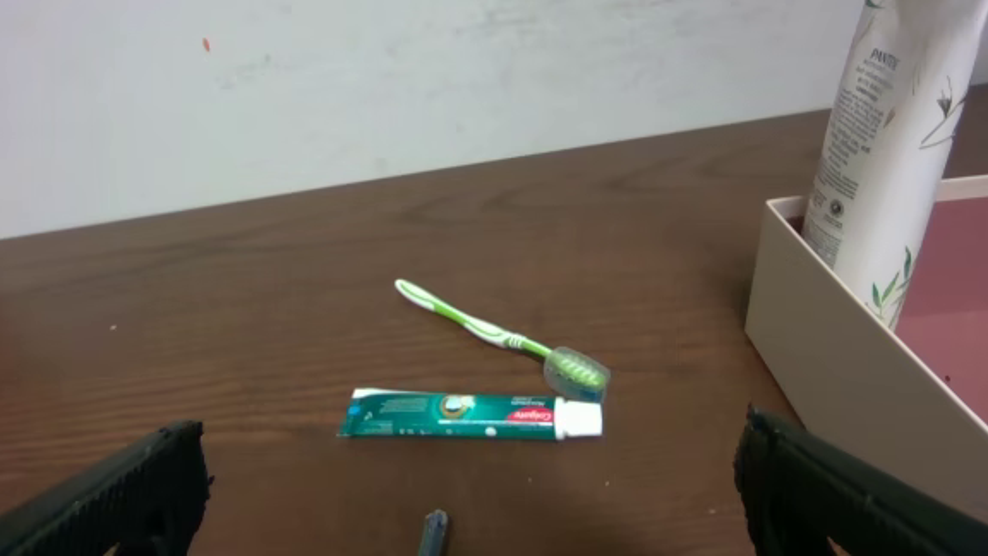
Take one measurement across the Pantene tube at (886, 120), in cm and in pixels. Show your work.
True size ≈ 4.8 cm
Edges: (835, 105), (950, 139)
Apparent size = √((950 - 835)² + (139 - 105)²) = 120 px
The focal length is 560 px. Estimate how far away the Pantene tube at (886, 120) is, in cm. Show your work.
Depth = focal length · true size / apparent size = 560 · 4.8 / 120 = 22.4 cm
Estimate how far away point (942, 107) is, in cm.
20.2
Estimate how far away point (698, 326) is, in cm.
35.3
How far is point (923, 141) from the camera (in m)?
0.210
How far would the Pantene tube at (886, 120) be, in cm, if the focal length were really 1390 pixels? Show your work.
Depth = focal length · true size / apparent size = 1390 · 4.8 / 120 = 55.6 cm
